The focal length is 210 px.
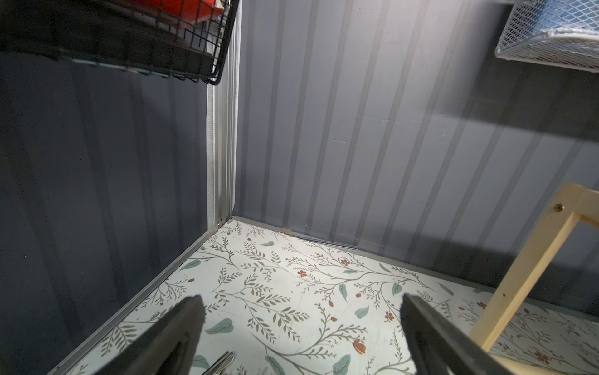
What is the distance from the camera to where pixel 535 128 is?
0.337 m

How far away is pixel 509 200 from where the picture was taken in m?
0.380

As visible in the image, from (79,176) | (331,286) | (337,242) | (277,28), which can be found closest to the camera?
(79,176)

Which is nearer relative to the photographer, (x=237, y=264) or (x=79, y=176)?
(x=79, y=176)

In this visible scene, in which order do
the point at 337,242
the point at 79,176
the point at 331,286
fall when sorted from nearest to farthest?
1. the point at 79,176
2. the point at 331,286
3. the point at 337,242

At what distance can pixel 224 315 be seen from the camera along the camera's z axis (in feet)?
0.892

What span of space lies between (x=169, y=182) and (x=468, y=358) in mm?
392

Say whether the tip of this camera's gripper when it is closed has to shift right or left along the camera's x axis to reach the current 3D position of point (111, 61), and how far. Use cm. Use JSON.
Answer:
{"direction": "left", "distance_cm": 8.3}

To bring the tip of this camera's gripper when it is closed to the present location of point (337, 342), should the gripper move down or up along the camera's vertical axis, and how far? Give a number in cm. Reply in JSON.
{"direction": "down", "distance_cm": 13.2}

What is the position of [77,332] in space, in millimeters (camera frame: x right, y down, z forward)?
(-263, 161, 249)

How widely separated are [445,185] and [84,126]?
0.531 m

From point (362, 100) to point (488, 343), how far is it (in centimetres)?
35.3

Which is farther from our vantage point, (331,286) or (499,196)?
(499,196)

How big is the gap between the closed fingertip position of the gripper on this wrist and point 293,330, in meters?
0.212

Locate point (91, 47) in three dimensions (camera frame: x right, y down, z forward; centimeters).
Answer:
(-8.3, -5.3, 8.4)

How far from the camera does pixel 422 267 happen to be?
1.500ft

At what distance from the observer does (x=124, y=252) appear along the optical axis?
290 millimetres

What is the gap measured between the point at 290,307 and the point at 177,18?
31.0 centimetres

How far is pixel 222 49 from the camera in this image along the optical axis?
158 millimetres

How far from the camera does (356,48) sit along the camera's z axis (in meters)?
0.354

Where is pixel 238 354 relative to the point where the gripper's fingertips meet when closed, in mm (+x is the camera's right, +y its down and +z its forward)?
(-68, 125, 141)

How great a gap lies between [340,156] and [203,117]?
0.887ft

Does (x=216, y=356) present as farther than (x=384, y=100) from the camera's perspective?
No

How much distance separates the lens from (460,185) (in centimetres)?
39.0

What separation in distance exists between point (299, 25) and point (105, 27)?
0.346 meters

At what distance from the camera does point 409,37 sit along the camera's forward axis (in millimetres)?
334

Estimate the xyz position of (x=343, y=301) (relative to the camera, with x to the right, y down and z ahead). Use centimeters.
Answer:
(6.7, 16.3, 31.9)
